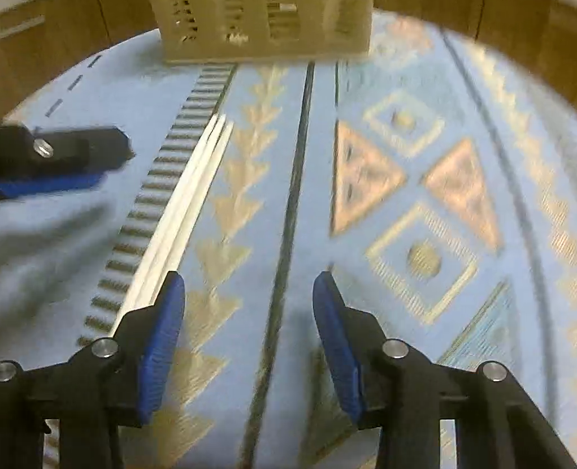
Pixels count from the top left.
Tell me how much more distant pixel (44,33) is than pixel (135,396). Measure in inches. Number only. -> 13.1
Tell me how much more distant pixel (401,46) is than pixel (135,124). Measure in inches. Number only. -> 1.7
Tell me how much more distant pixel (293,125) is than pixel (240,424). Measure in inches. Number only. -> 3.6
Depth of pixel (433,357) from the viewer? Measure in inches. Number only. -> 5.1
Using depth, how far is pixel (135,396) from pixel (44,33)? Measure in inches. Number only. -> 24.3
